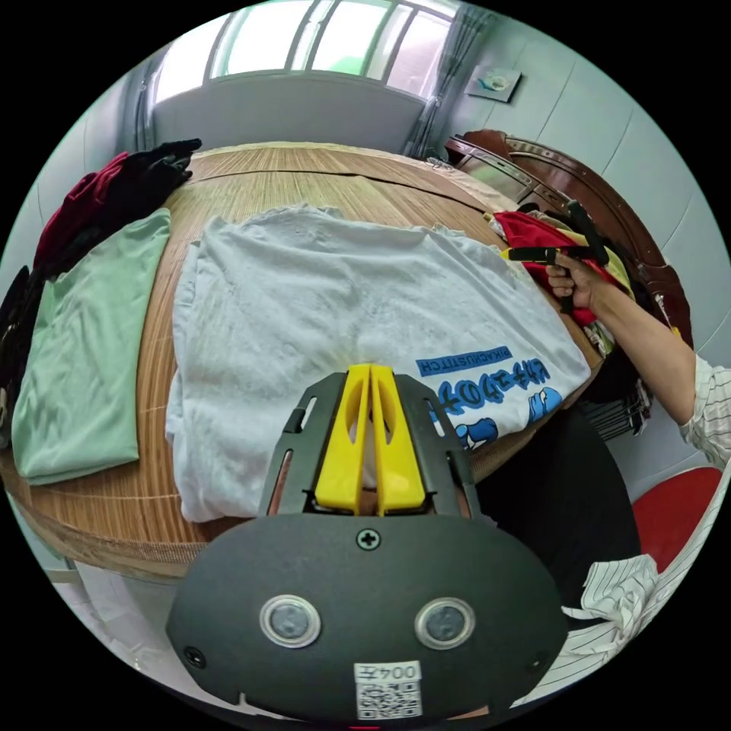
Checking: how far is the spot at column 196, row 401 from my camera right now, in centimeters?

13.4

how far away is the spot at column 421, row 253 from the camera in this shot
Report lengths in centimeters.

33.8

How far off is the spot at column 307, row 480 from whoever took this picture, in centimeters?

6.4

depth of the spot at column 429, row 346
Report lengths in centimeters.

24.5

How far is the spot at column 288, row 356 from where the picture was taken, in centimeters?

18.7

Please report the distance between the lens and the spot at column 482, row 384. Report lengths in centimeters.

23.8

